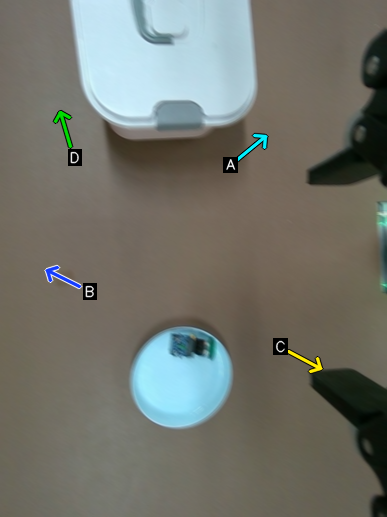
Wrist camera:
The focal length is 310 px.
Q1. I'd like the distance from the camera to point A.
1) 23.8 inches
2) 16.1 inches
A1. 1) 23.8 inches

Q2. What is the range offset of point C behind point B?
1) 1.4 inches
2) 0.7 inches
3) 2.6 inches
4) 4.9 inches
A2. 4) 4.9 inches

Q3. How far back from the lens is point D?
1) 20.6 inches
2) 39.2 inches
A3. 1) 20.6 inches

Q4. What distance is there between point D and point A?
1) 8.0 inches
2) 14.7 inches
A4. 2) 14.7 inches

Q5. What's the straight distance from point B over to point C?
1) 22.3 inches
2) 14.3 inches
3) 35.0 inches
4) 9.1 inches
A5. 1) 22.3 inches

